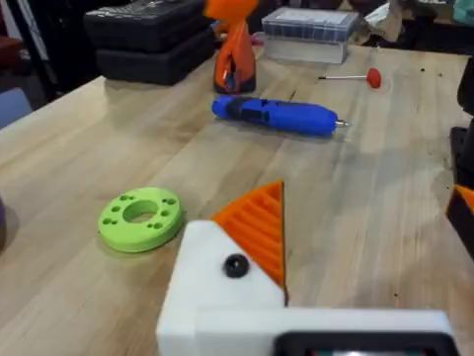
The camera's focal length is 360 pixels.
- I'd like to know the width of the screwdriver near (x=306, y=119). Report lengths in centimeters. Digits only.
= 4.2
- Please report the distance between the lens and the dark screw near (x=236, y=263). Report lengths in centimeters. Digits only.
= 13.3
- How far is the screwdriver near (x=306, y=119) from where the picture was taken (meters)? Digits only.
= 0.536
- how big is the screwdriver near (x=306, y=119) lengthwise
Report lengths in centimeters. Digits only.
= 22.6
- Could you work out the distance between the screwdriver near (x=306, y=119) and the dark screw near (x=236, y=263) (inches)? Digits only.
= 16.7
